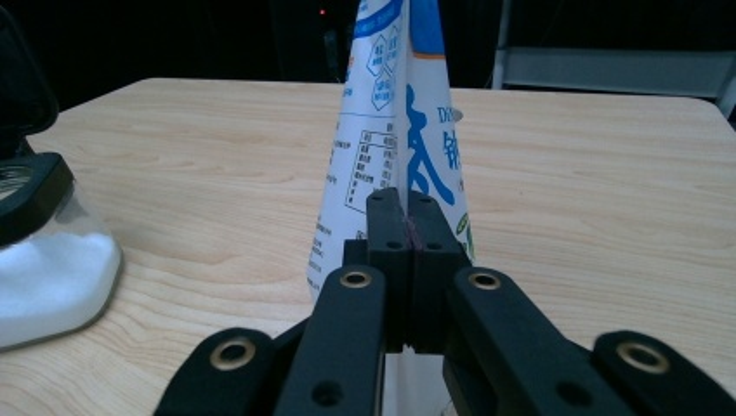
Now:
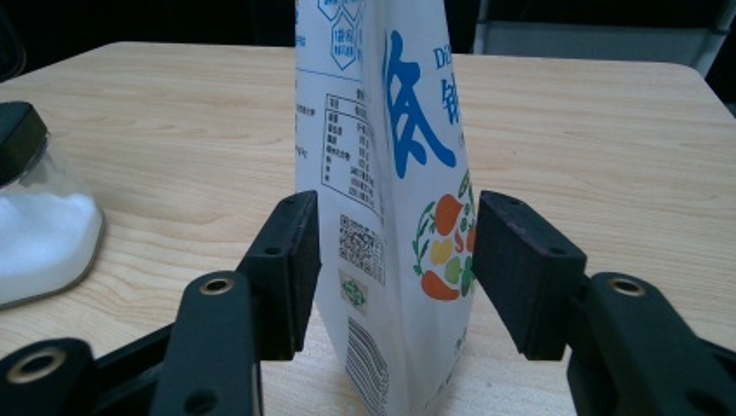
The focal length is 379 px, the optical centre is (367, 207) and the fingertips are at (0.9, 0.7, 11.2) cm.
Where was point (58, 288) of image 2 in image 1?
[76, 326]
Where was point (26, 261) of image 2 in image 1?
[48, 301]
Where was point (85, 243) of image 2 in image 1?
[103, 283]
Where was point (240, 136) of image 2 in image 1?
[255, 173]
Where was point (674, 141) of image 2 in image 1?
[688, 182]
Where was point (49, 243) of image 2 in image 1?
[70, 284]
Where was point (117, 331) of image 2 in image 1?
[125, 373]
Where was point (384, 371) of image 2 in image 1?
out of view
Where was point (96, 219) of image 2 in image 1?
[114, 258]
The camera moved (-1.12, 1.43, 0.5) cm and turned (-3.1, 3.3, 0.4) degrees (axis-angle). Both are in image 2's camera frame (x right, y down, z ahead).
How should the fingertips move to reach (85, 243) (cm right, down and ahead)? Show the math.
Same point in image 1: (103, 283)
Lens distortion: small
With the camera's turn undone = (103, 283) rotated by (3.1, -3.3, -0.4) degrees = (72, 267)
Parallax in y = 267 − 243 = 24 px
Pixels from centre = 267 − 207 = 60 px
Depth = (focal length × move down − pixels from centre × move ahead) / parallax = (379 × 1.43 − 60 × 0.5) / 24 = (541.97 − 30) / 24 = 511.97 / 24 = 21.3 cm
Right of the camera ≈ -16.0 cm
Down from the camera ≈ 2.0 cm
Offset = (right, down, depth) − fingertips = (-16.0, 2.0, 21.3) − (0.9, 0.7, 11.2) = (-16.9, 1.3, 10.1) cm
Between the fingers? no
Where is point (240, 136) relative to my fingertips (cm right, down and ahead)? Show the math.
Same point in image 1: (255, 173)
Lens distortion: small, but there's too little parallax to triangulate reliably
Estimated depth ≈ 32.7 cm
Right of the camera = (x − centre x) × depth / focal length = (240 − 367) × 32.7 / 379 = -11.0 cm
Down from the camera = (y − centre y) × depth / focal length = (136 − 207) × 32.7 / 379 = -6.1 cm
Offset = (right, down, depth) − fingertips = (-11.0, -6.1, 32.7) − (0.9, 0.7, 11.2) = (-11.9, -6.8, 21.5) cm
Between the fingers? no
